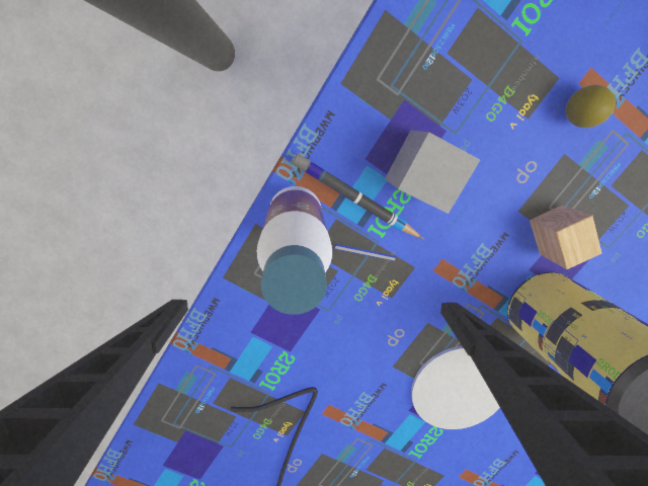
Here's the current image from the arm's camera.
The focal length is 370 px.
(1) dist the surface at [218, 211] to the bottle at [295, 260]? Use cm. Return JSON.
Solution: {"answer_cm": 94.0}
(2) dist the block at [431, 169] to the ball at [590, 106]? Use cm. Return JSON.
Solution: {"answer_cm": 12.3}
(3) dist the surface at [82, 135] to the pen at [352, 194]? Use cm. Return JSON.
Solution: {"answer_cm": 97.5}
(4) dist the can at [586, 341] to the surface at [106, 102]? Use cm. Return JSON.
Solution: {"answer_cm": 109.6}
